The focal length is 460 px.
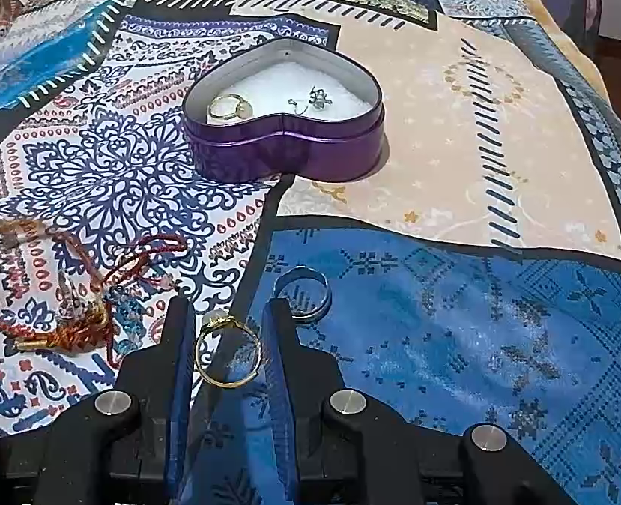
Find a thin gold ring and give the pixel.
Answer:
(229, 353)

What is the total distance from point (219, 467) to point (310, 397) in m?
0.06

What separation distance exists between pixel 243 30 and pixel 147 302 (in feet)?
0.72

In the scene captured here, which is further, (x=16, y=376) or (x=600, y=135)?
(x=600, y=135)

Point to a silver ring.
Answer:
[303, 293]

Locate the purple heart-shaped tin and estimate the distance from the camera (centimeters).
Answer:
(286, 142), 21.6 centimeters

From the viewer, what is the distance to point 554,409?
0.429 ft

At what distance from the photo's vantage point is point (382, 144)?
24.3cm

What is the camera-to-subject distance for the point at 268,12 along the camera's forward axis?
31.4 cm

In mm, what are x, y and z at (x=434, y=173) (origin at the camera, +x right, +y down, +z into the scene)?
(62, -37, 223)

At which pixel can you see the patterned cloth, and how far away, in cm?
[497,350], 14.6 cm

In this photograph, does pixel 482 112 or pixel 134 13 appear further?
pixel 134 13

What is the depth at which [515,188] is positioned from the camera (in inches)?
8.17

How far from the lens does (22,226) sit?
18.2cm

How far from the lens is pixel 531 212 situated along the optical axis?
0.646 feet

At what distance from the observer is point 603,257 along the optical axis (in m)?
0.17

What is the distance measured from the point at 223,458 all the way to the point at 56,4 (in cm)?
63.2

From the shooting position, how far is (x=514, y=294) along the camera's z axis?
15.5cm

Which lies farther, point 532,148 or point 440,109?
point 440,109

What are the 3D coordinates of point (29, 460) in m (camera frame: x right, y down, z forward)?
(-0.046, 0.038, 0.063)

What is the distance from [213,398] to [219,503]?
0.04m
